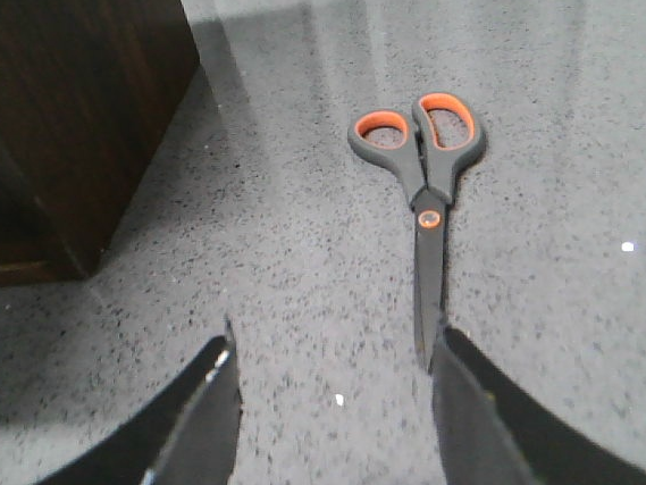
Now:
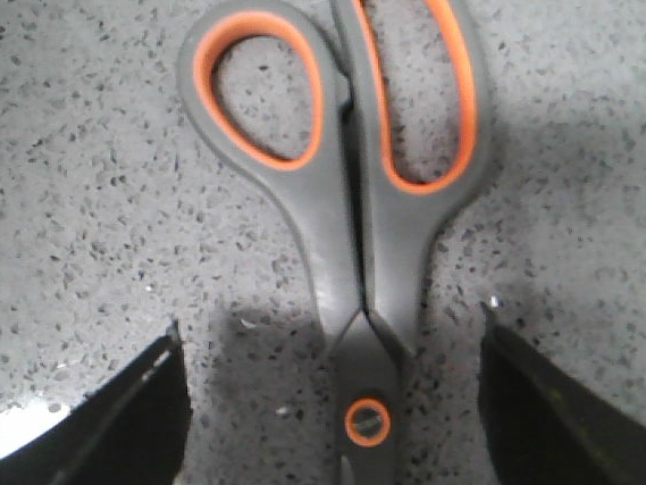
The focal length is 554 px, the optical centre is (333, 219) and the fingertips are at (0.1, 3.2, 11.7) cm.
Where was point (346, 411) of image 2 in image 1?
[419, 216]
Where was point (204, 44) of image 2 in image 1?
[359, 122]
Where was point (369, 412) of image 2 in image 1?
[429, 215]
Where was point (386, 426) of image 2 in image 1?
[438, 219]
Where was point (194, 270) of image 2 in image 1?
[349, 193]
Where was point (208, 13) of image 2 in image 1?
[361, 116]
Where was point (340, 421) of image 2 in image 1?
[416, 220]
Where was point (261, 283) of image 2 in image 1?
[380, 194]
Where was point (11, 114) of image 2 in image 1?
[277, 156]
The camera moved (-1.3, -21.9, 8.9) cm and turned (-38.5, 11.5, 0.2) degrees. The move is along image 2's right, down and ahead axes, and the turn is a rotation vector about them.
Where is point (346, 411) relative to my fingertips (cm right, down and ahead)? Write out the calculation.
Match in image 1: (419, 216)
Lens distortion: small
With the camera's turn undone = (419, 216) rotated by (38.5, -11.5, -0.2) degrees = (310, -225)
Disparity in y = -225 - 411 = -636 px
Pixels from centre = -225 - 219 = -444 px
Depth = (focal length * move down - pixels from centre * move ahead) / disparity = (554 * (-21.9) - (-444) * 8.9) / (-636) = (-12132.6 - (-3951.6)) / (-636) = -8181 / (-636) = 12.9 cm
Right of the camera = (x - centre x) * depth / focal length = (346 - 333) * 12.9 / 554 = 0.3 cm
Down from the camera = (y - centre y) * depth / focal length = (411 - 219) * 12.9 / 554 = 4.5 cm
From the fingertips = (right, down, depth) - fingertips = (0.3, 4.5, 12.9) - (0.1, 3.2, 11.7) = (0.2, 1.3, 1.2) cm
Would closing now pinch that exact spot? maybe
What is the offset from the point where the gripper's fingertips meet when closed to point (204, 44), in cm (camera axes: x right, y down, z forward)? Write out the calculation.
Match in image 1: (359, 122)
Lens distortion: small
With the camera's turn undone = (359, 122) rotated by (38.5, -11.5, -0.2) degrees = (225, -413)
Disparity in y = -413 - 44 = -457 px
Pixels from centre = -413 - 219 = -632 px
Depth = (focal length * move down - pixels from centre * move ahead) / disparity = (554 * (-21.9) - (-632) * 8.9) / (-457) = (-12132.6 - (-5624.8)) / (-457) = -6507.8 / (-457) = 14.2 cm
Right of the camera = (x - centre x) * depth / focal length = (204 - 333) * 14.2 / 554 = -3.3 cm
Down from the camera = (y - centre y) * depth / focal length = (44 - 219) * 14.2 / 554 = -4.5 cm
From the fingertips = (right, down, depth) - fingertips = (-3.3, -4.5, 14.2) - (0.1, 3.2, 11.7) = (-3.4, -7.7, 2.5) cm
Would closing now pinch that exact spot? no
